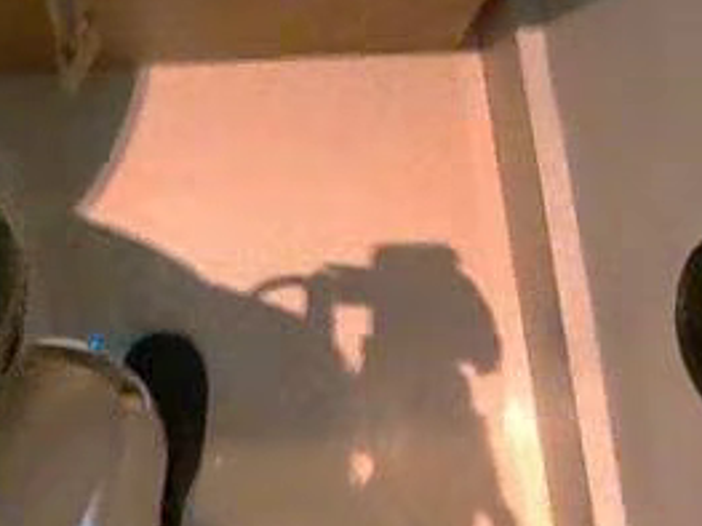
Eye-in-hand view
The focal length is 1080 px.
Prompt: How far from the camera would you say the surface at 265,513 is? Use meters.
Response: About 0.712 m from the camera.

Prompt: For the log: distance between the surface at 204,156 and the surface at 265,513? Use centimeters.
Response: 24.1 cm or so.

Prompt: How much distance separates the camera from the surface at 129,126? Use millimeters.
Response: It's about 735 mm away.

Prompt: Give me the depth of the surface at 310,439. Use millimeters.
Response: Roughly 720 mm from the viewpoint.

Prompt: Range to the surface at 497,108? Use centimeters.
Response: It's about 74.1 cm away.

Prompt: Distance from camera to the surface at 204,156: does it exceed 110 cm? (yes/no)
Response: No.

